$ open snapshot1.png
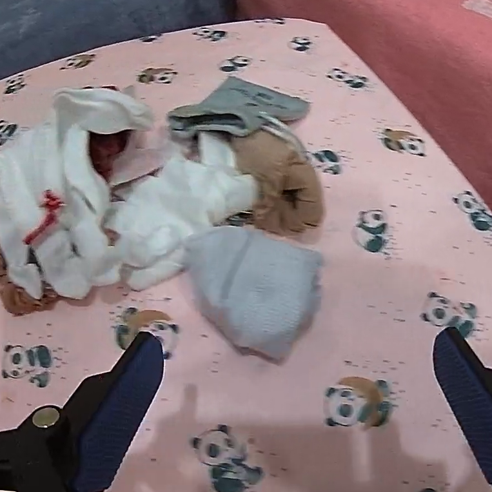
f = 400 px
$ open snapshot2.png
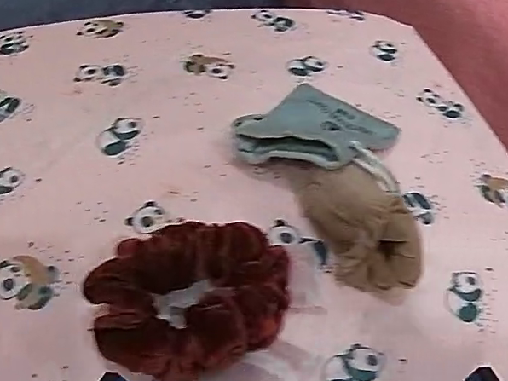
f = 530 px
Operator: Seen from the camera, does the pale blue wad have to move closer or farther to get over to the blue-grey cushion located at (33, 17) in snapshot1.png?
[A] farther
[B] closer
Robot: [A]
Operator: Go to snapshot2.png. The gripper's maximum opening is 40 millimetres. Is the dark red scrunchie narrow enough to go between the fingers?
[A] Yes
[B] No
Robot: [B]
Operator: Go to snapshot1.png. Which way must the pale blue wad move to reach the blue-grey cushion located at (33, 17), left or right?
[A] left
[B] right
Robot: [A]
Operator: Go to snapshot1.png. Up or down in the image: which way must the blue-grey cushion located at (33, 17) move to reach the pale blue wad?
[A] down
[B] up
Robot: [A]
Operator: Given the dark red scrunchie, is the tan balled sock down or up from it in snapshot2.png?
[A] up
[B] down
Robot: [A]
